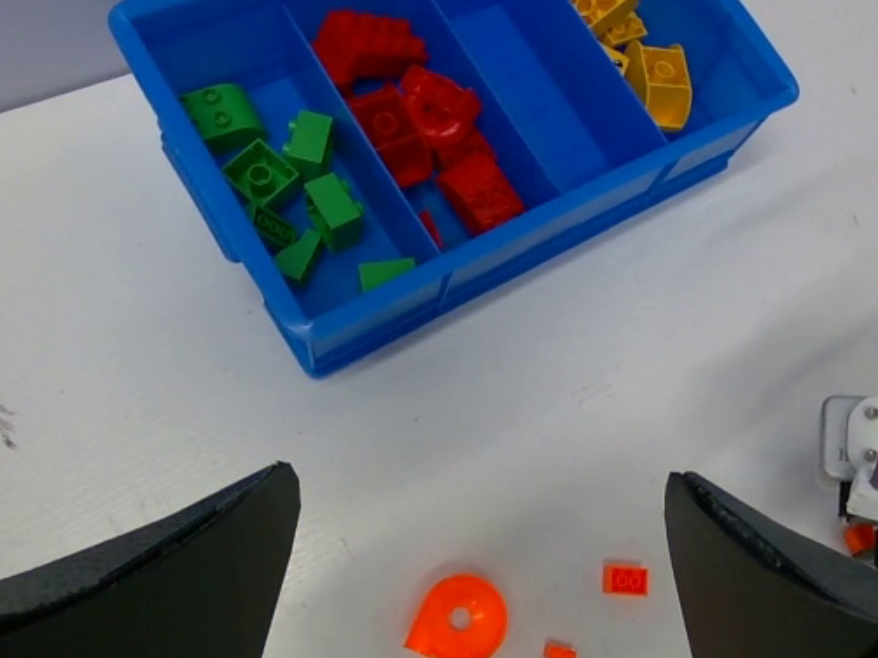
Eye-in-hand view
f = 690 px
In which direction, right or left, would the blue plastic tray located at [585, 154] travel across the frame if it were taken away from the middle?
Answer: Right.
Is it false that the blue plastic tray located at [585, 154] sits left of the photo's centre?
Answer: Yes.
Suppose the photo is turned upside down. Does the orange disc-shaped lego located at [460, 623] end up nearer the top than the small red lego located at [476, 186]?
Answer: Yes.
